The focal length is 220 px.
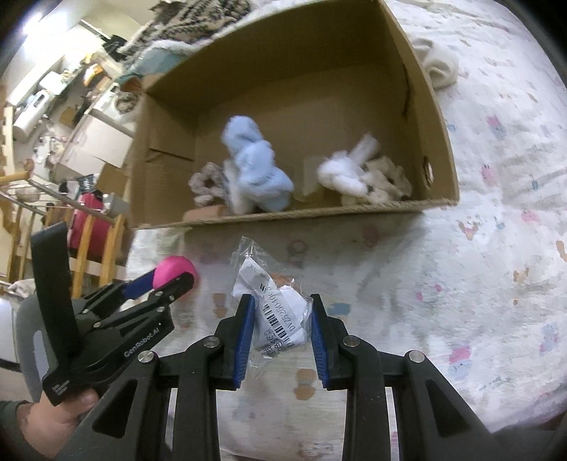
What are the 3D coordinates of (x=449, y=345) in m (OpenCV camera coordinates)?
(0.120, 0.071, 0.109)

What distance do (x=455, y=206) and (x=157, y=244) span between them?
0.367 meters

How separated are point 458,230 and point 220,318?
9.54 inches

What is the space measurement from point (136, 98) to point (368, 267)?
36.81 inches

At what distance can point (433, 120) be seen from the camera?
88 millimetres

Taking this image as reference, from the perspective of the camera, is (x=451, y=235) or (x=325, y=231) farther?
(x=325, y=231)

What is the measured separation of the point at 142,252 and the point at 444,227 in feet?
1.299

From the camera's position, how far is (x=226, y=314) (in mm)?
217

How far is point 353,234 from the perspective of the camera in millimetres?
183

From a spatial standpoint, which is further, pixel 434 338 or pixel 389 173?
pixel 389 173

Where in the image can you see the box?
(390, 209)

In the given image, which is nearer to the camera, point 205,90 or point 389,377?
point 389,377

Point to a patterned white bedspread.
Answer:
(496, 248)

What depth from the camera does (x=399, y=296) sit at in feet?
0.471

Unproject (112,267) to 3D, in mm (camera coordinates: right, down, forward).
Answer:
(-1162, 151, 1164)

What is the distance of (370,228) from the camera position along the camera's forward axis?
0.584ft

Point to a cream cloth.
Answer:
[439, 67]

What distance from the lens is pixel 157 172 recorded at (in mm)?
226

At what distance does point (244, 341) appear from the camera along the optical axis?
0.278 feet

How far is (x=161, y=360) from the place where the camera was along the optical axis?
6.8cm
